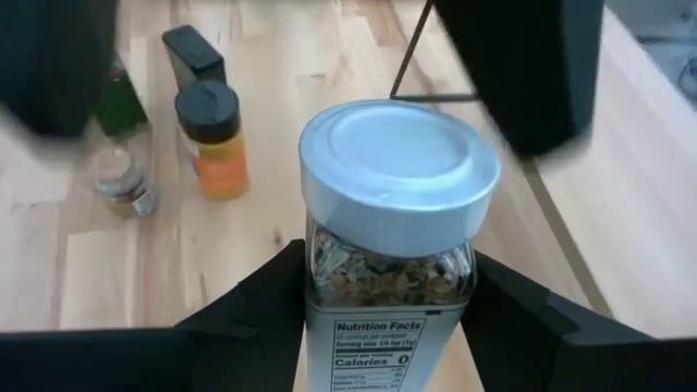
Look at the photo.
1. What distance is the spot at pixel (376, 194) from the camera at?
0.066 m
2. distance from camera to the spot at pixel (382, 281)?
0.078 m
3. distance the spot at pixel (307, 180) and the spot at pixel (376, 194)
0.015 m
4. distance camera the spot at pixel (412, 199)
0.066 m
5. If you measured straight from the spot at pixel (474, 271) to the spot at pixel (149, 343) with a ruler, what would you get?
0.069 m
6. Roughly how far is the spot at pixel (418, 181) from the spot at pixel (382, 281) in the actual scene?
0.024 m
